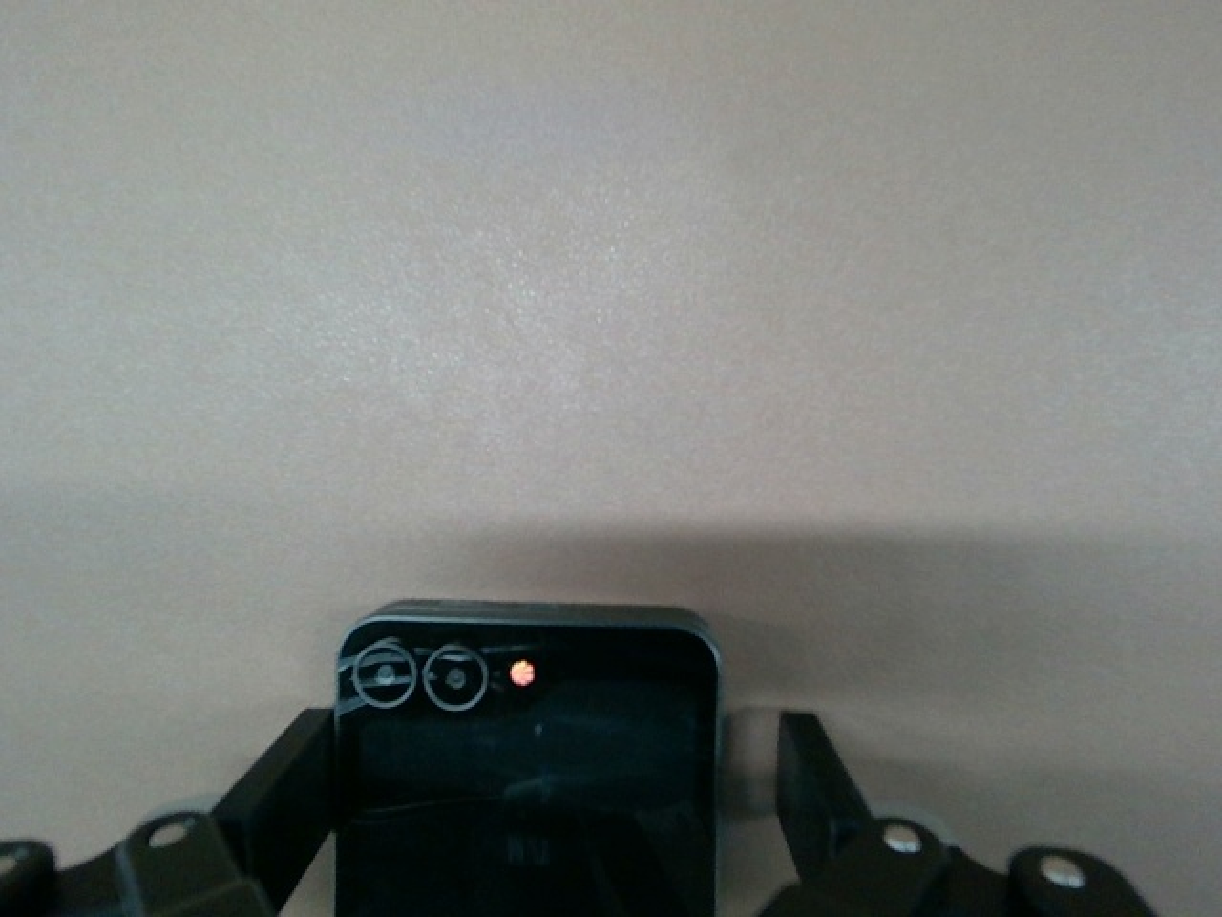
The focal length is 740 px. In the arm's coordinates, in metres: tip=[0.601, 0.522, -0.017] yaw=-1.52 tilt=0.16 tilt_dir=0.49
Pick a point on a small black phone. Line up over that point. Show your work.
Small black phone: at (529, 763)
Where the gripper would land: (567, 730)
Offset right in the picture ≈ -0.003 m
Offset up in the picture ≈ 0.004 m
Picture right, in the arm's axes = (cos(yaw), sin(yaw)) = (cos(-1.52), sin(-1.52)) = (0.051, -0.999)
Picture up, in the arm's axes = (-sin(yaw), cos(yaw)) = (0.999, 0.051)
Move = offset right × picture right + offset up × picture up = -0.003 × (0.051, -0.999) + 0.004 × (0.999, 0.051) = (0.004, 0.003) m
Target = tip + move = (0.601, 0.522) + (0.004, 0.003) = (0.605, 0.525) m
Distance to move = √(0.004² + 0.003²) = 0.005 m
Lined up before the move (within 0.02 m)? 0.005 < 0.02, so yes
